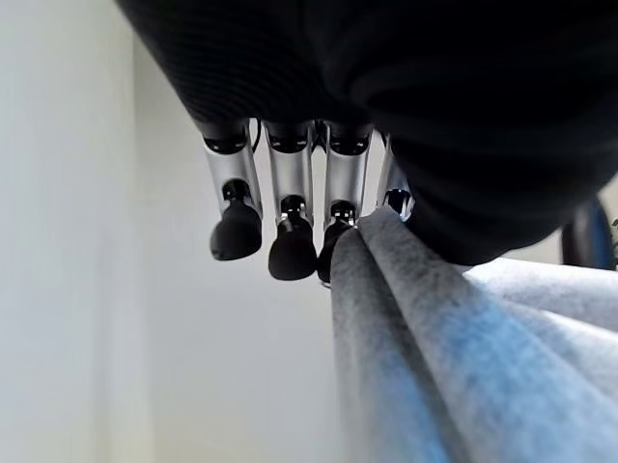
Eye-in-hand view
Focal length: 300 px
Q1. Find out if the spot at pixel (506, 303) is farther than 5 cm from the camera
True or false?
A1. True

